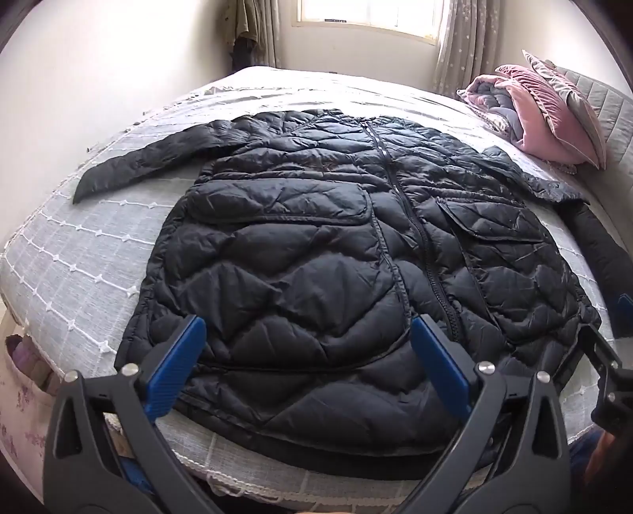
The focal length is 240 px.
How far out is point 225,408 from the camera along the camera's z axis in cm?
13.6

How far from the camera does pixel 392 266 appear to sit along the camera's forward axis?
195 mm

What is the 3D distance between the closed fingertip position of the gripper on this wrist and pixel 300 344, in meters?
0.04

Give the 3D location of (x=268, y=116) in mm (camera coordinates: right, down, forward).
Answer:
(-82, -291, 459)

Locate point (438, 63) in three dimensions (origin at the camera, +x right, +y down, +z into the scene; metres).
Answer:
(1.192, -1.716, 1.453)

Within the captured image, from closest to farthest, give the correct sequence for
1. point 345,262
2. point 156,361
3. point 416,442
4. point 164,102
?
point 156,361 → point 416,442 → point 345,262 → point 164,102

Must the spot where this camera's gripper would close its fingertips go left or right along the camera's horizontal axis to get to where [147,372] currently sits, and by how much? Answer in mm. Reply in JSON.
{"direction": "left", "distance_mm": 55}

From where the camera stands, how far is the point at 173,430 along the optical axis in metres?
0.13

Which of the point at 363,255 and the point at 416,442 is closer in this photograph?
the point at 416,442

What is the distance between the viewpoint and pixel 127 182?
14.37 inches

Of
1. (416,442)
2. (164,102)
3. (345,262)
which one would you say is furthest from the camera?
(164,102)

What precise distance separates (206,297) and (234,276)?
1.14 inches

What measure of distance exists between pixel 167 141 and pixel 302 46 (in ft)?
7.20

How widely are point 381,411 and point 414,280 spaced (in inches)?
4.31

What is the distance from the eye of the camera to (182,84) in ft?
4.65

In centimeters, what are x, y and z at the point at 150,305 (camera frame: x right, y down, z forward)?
(-13.9, 4.7, 18.3)

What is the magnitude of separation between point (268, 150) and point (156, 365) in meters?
0.33

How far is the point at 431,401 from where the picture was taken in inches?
5.02

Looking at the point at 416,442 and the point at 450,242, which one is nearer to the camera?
the point at 416,442

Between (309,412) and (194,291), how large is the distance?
132 mm

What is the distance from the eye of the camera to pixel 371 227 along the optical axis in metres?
0.22

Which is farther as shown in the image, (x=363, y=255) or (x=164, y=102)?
(x=164, y=102)

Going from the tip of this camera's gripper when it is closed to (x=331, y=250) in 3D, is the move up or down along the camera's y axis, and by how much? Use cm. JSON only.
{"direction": "up", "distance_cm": 3.7}

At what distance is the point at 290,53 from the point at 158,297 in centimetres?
252.5

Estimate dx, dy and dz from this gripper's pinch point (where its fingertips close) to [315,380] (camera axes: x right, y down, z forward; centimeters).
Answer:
(0.6, 5.1, 1.8)

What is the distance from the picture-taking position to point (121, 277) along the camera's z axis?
0.792ft

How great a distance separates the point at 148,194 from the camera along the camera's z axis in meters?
0.35
